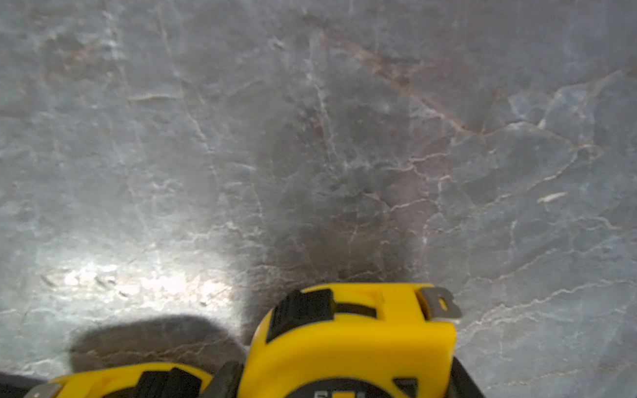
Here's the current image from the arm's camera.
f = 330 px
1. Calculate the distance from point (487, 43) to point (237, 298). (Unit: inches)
~3.8 in
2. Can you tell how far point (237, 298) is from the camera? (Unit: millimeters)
~103 mm
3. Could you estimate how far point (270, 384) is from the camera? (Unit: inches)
~3.1 in
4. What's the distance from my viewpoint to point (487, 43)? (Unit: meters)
~0.081 m
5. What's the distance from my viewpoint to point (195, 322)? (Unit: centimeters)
~10.6 cm
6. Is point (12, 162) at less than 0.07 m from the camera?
No
